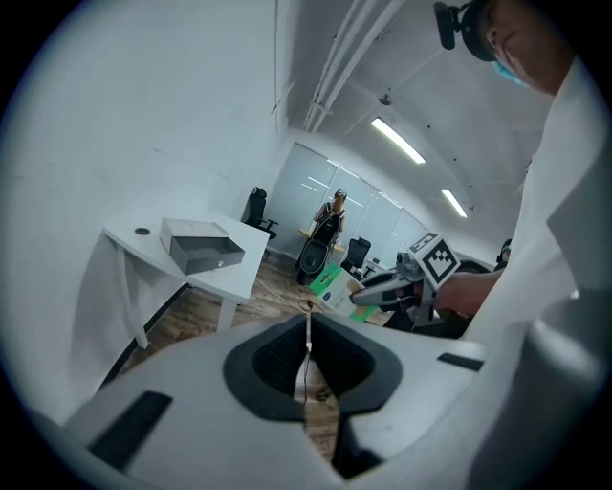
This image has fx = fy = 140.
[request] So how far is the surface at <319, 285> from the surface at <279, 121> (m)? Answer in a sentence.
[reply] In the real scene, the surface at <319, 285> and the surface at <279, 121> are separated by 2.39m, point to point.
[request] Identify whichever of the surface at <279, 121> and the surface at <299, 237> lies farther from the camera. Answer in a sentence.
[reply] Between the surface at <279, 121> and the surface at <299, 237>, the one lying at greater depth is the surface at <299, 237>.
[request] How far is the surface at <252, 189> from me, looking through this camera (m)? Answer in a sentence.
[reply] The picture puts the surface at <252, 189> at a depth of 2.15m.
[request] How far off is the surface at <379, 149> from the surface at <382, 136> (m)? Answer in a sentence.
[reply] A straight line from the surface at <382, 136> to the surface at <379, 149> would be 0.30m long.
